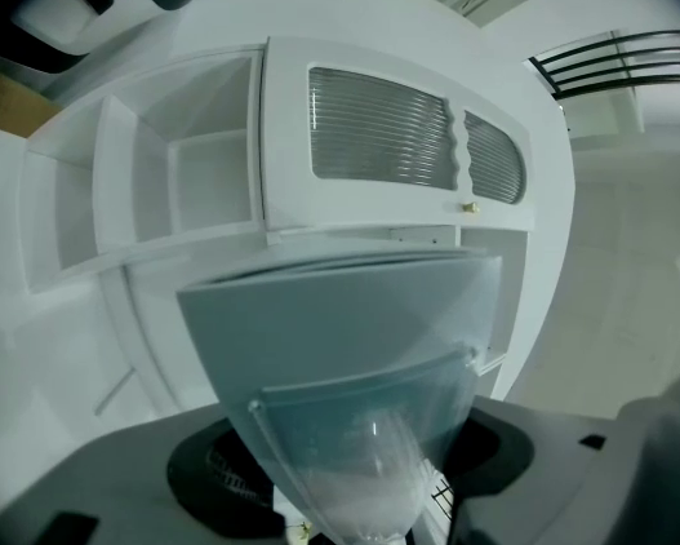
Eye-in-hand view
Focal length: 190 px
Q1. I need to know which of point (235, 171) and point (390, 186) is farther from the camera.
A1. Point (235, 171)

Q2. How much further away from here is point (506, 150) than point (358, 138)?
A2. 3.5 inches

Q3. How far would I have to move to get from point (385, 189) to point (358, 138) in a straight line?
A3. 3.1 inches

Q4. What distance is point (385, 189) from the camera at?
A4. 10.3 inches

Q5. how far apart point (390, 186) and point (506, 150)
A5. 14.5 inches

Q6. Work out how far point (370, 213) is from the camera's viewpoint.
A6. 10.3 inches

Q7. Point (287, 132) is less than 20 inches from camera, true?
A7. Yes

